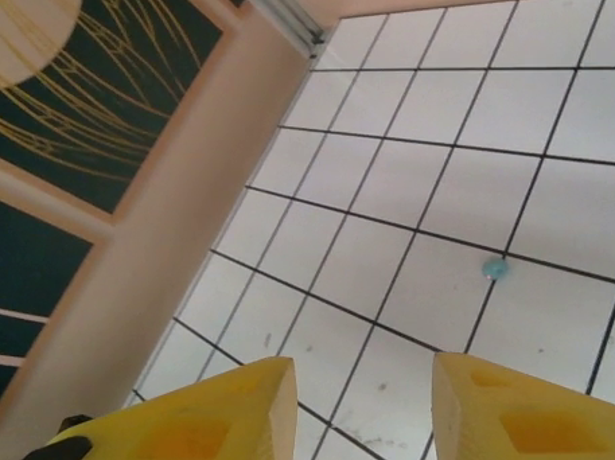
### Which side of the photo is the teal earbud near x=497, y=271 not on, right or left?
Left.

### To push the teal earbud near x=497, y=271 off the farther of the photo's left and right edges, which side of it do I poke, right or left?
Right.

